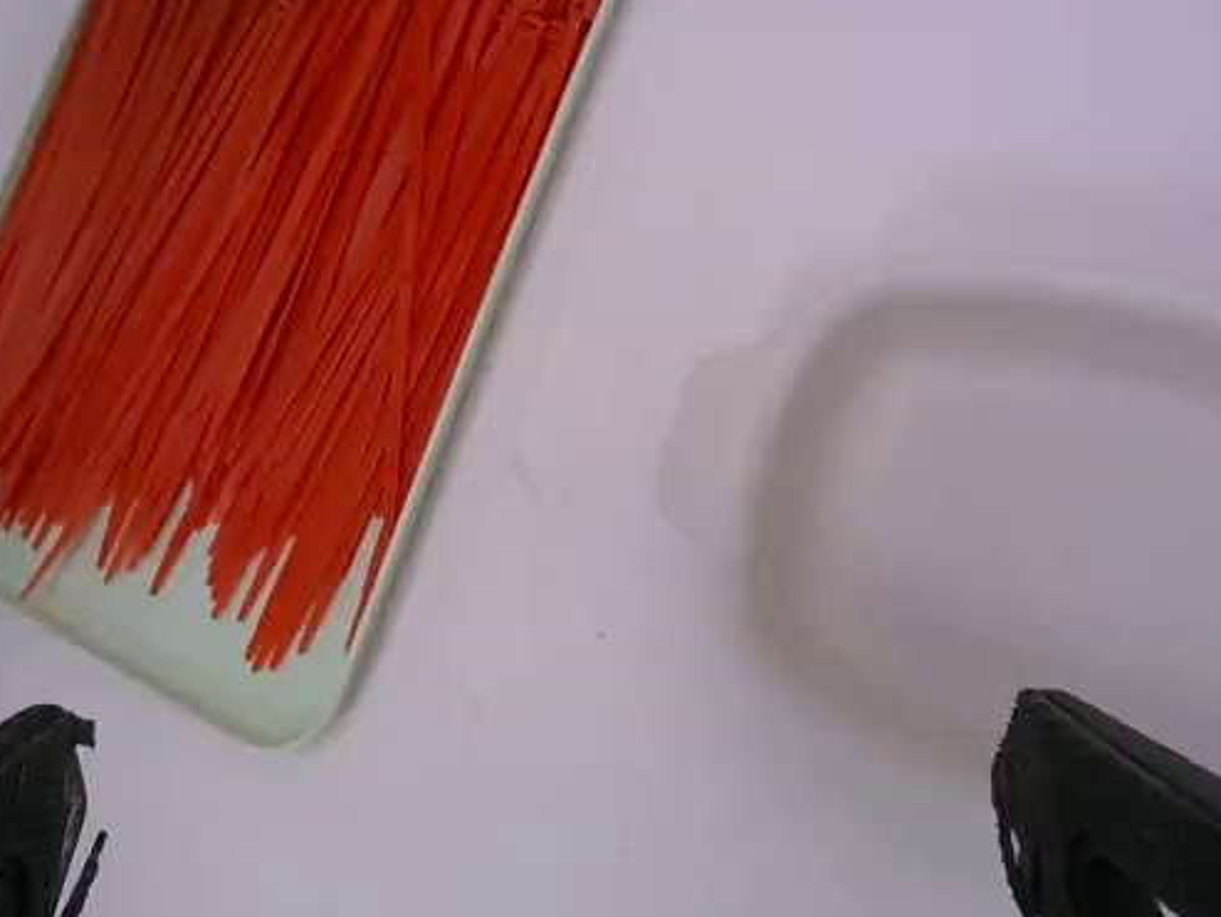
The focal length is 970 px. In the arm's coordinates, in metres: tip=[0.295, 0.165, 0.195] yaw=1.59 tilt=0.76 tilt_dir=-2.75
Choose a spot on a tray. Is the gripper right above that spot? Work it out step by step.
Tray: pixel (317, 710)
Going straight down, the gripper lands at: (792, 672)
Error right in the picture ≈ -0.170 m
Error up in the picture ≈ -0.013 m
Picture right, in the arm's axes = (cos(yaw), sin(yaw)) = (cos(1.59), sin(1.59)) = (-0.019, 1.000)
Picture up, in the arm's axes = (-sin(yaw), cos(yaw)) = (-1.000, -0.019)
Move = error right × picture right + error up × picture up = -0.170 × (-0.019, 1.000) + (-0.013) × (-1.000, -0.019) = (0.016, -0.170) m
New position = tip + move = (0.295, 0.165) + (0.016, -0.170) = (0.311, -0.005) m
Length of the move = √(0.016² + (-0.170)²) = 0.171 m
Lined up (within 0.02 m)? 0.171 ≥ 0.02, so no
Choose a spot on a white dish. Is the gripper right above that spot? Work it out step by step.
White dish: pixel (1056, 515)
Going straight down, the gripper lands at: (792, 672)
Error right in the picture ≈ 0.081 m
Error up in the picture ≈ 0.045 m
Picture right, in the arm's axes = (cos(yaw), sin(yaw)) = (cos(1.59), sin(1.59)) = (-0.019, 1.000)
Picture up, in the arm's axes = (-sin(yaw), cos(yaw)) = (-1.000, -0.019)
Move = error right × picture right + error up × picture up = 0.081 × (-0.019, 1.000) + 0.045 × (-1.000, -0.019) = (-0.047, 0.080) m
New position = tip + move = (0.295, 0.165) + (-0.047, 0.080) = (0.248, 0.245) m
Length of the move = √((-0.047)² + 0.080²) = 0.093 m
Lined up (within 0.02 m)? 0.093 ≥ 0.02, so no
